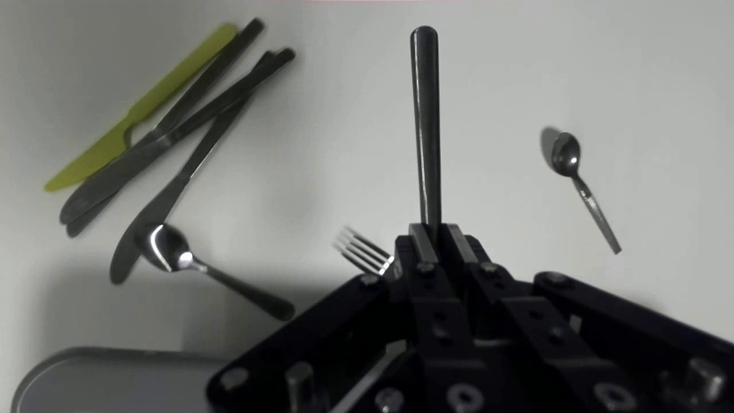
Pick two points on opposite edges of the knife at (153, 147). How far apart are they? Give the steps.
Physical size ≈ 21.3 cm
Edge pixels: (60, 215), (290, 49)
Size in the image = √((290 − 60)² + (215 − 49)²) = 284 px
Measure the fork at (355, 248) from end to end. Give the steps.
Physical size ≈ 5.0 cm
Edge pixels: (337, 236), (386, 269)
Size in the image = √((386 − 337)² + (269 − 236)²) = 59 px
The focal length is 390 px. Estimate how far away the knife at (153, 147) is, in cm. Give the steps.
Distance = focal length × physical size ÷ size in the image = 390 × 21.3 ÷ 284 = 29.2 cm
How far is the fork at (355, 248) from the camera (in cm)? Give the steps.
Distance = focal length × physical size ÷ size in the image = 390 × 5.0 ÷ 59 = 33.1 cm
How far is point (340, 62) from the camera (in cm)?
32.0
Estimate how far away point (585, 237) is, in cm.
36.9
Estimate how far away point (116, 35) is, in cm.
29.1
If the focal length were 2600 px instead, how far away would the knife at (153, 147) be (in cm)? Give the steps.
Distance = focal length × physical size ÷ size in the image = 2600 × 21.3 ÷ 284 = 195.0 cm
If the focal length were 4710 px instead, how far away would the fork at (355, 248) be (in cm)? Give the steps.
Distance = focal length × physical size ÷ size in the image = 4710 × 5.0 ÷ 59 = 399.2 cm
